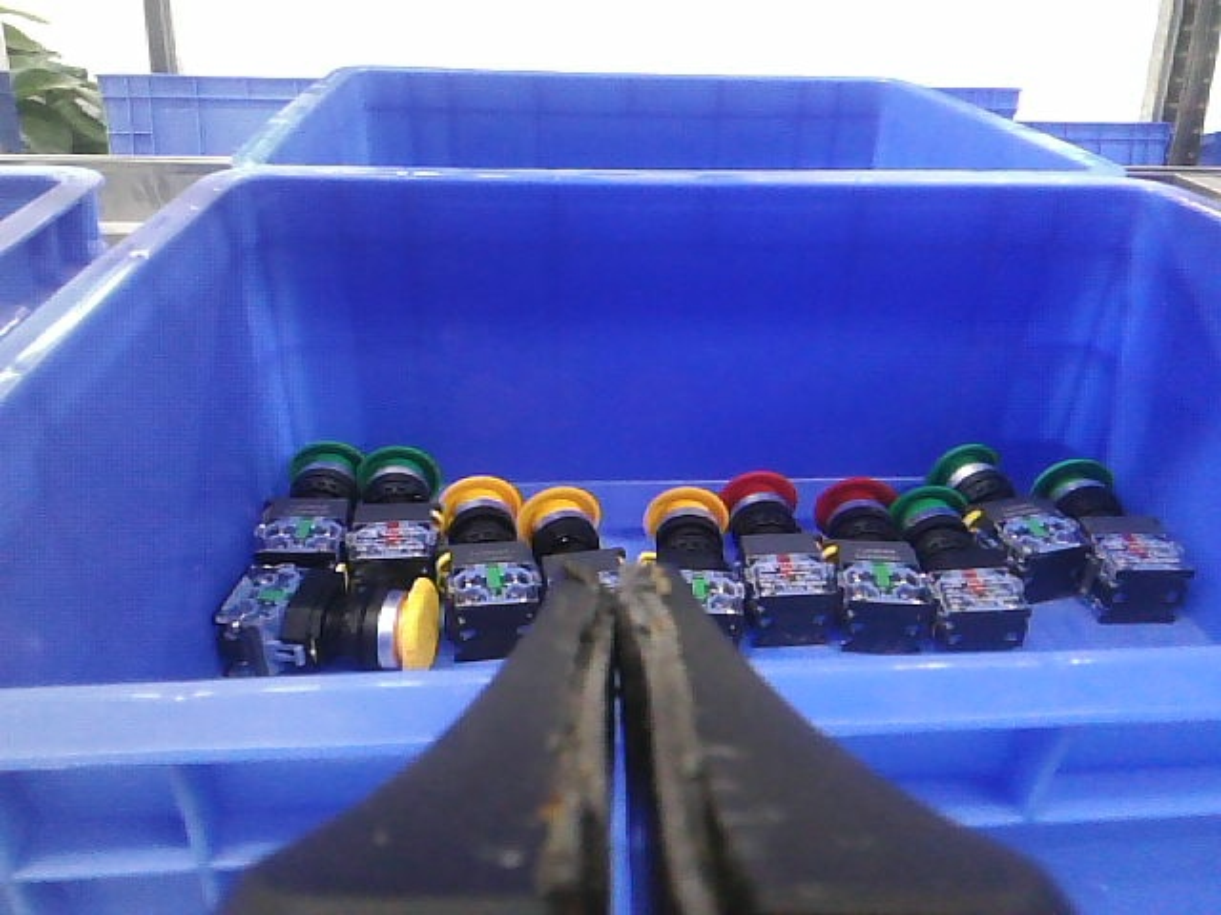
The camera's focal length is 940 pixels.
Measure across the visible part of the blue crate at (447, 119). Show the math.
Actual span ~ 43.3 cm
Edge pixels: (280, 115), (1020, 128)
Span in pixels = sqrt((1020 - 280)**2 + (128 - 115)**2) = 740 px
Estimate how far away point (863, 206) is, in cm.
42.4
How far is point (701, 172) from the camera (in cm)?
42.7
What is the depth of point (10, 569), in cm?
21.7
